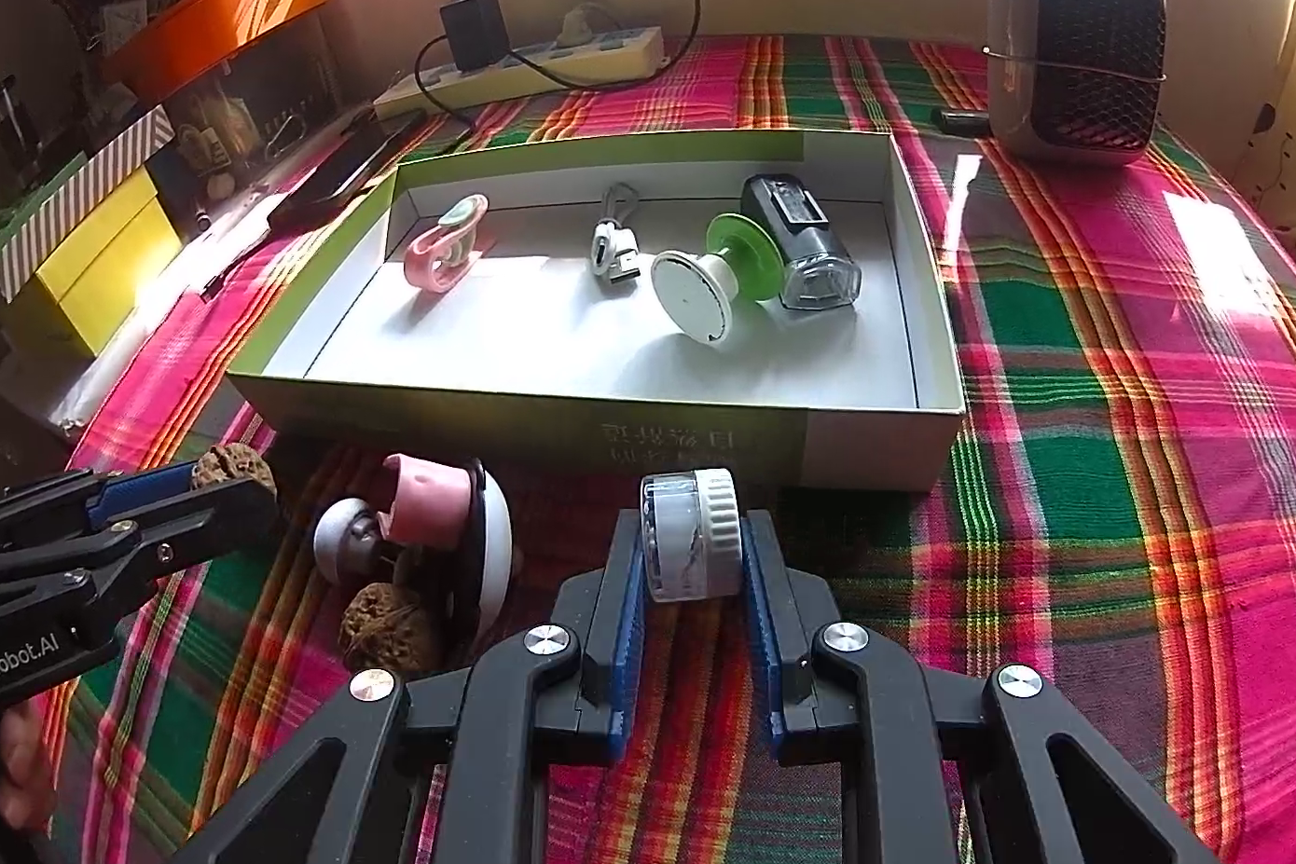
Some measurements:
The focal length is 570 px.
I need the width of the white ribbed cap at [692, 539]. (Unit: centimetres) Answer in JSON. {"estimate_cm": 1.9}
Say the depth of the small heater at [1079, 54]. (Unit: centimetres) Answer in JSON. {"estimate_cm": 20.5}
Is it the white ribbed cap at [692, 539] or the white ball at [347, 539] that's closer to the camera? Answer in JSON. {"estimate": "white ribbed cap"}
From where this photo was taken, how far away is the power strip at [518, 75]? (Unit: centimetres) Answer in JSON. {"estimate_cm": 39.5}
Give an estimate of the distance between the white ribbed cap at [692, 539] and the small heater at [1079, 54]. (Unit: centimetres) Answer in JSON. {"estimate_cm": 29.7}
